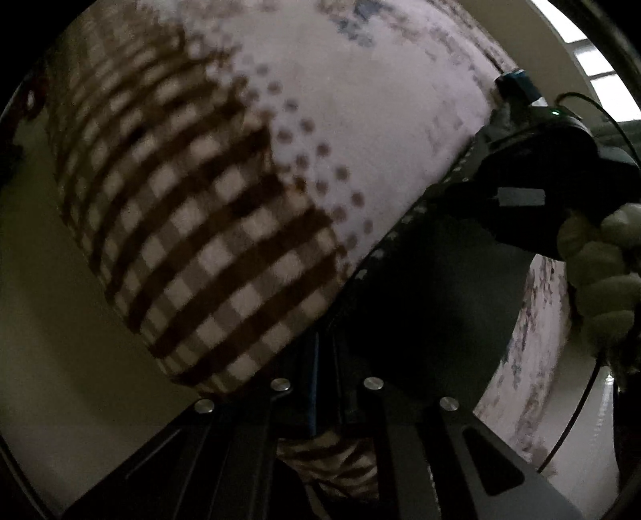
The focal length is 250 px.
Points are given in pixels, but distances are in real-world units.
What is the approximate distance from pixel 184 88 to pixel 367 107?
0.137 metres

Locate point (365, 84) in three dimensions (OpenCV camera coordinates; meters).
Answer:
(0.038, -0.160, 0.163)

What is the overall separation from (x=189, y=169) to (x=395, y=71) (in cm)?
22.4

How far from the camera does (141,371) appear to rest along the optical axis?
0.424 m

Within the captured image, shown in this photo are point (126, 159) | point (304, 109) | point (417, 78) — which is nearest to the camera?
point (126, 159)

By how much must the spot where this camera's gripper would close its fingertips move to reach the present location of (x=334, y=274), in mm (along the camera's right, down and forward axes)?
(8, -34, 16)

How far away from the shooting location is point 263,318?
0.130m

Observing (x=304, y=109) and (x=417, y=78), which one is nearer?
(x=304, y=109)

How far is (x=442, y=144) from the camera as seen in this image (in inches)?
7.98

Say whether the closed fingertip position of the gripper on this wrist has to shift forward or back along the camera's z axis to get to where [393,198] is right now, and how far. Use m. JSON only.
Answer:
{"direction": "forward", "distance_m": 0.038}

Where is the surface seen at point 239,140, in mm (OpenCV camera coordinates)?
(-48, -78, 124)

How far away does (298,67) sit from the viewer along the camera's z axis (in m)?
0.136

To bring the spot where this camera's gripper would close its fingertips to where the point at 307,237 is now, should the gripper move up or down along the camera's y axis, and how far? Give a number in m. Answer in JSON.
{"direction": "up", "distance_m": 0.055}

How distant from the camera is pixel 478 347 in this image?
0.180 m

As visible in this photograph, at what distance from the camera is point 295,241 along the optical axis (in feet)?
0.454

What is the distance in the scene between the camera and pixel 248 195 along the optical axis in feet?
0.418

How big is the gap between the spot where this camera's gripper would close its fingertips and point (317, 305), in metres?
0.019

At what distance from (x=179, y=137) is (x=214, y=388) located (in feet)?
0.493

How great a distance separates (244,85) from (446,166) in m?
0.191

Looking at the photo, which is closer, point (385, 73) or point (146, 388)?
point (385, 73)

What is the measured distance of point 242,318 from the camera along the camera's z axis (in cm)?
12.6

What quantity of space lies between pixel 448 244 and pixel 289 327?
0.130 m

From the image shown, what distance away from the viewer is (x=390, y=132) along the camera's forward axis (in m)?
0.171

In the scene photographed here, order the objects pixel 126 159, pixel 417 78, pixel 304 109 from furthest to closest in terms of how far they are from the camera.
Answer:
pixel 417 78
pixel 304 109
pixel 126 159

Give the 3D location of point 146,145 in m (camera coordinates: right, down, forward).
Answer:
(-0.101, -0.074, 0.101)

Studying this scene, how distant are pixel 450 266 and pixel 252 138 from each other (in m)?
0.162

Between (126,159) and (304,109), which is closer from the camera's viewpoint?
(126,159)
